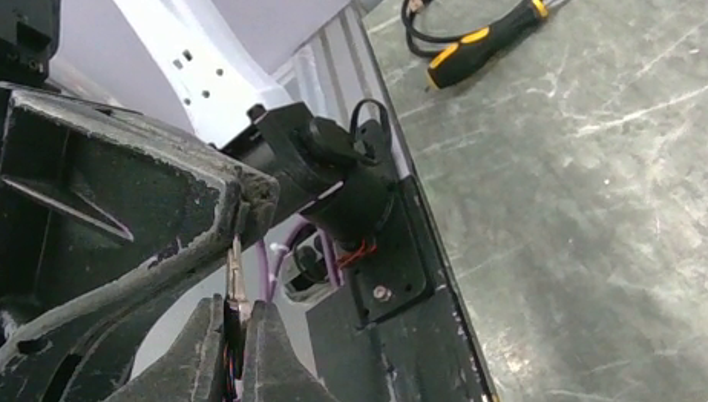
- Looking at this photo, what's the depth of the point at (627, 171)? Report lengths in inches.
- The depth of the point at (627, 171) is 17.5 in.
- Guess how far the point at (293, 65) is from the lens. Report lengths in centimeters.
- The range from the camera to the point at (293, 65) is 77.3 cm.
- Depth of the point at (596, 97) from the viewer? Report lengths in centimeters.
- From the viewpoint of this photo, the point at (596, 97) is 48.7 cm away.
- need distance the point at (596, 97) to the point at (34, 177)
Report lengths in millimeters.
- The point at (596, 97) and the point at (34, 177) sit about 410 mm from each other.
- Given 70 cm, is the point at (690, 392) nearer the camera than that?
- yes
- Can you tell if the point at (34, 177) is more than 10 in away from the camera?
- no
